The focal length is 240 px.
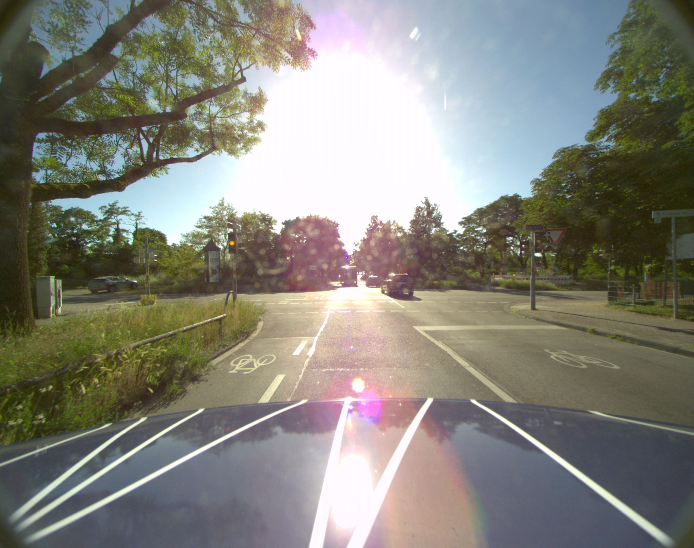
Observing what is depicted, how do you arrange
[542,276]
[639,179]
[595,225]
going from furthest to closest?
1. [542,276]
2. [595,225]
3. [639,179]

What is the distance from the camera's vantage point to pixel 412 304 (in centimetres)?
1132

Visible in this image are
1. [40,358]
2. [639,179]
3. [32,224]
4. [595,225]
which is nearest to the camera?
[40,358]

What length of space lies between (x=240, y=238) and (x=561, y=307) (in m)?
34.9

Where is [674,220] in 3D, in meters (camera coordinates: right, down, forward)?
(10.82, -1.85, 8.07)

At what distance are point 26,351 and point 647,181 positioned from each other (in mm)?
15747

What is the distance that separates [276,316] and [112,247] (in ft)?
124

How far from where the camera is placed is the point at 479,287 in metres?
23.5

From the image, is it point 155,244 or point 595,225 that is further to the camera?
point 155,244

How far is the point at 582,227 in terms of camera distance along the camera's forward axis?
11.6m

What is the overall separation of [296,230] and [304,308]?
31330 millimetres

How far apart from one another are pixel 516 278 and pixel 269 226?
35.4 meters

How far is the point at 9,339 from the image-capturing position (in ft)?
11.2

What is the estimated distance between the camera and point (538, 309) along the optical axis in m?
8.78

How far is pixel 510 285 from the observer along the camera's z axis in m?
25.6

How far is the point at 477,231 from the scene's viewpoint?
4616 centimetres

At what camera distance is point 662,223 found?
325 inches

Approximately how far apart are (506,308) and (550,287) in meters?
17.1

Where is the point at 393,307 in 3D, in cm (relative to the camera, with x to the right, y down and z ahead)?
(189, 130, 1016)

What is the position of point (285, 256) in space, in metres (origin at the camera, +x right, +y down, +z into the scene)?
(-10.21, -3.35, 39.78)

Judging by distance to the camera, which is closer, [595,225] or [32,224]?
[595,225]

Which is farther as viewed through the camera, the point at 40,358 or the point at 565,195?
the point at 565,195

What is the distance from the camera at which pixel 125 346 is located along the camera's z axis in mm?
3559
